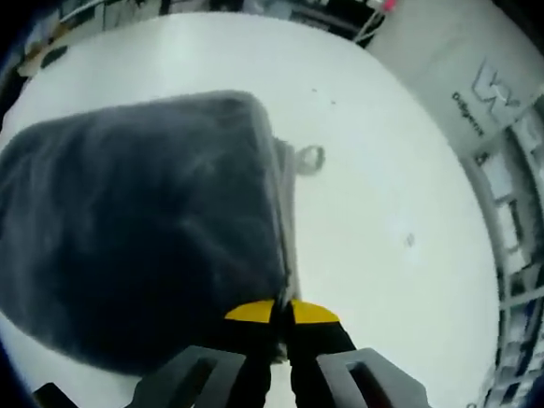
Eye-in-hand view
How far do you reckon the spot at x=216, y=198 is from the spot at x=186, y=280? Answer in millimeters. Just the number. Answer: 56
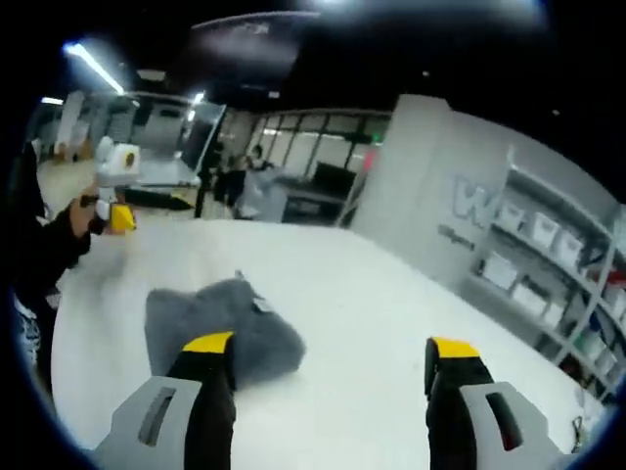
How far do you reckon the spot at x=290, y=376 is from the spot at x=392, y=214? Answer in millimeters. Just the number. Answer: 2535
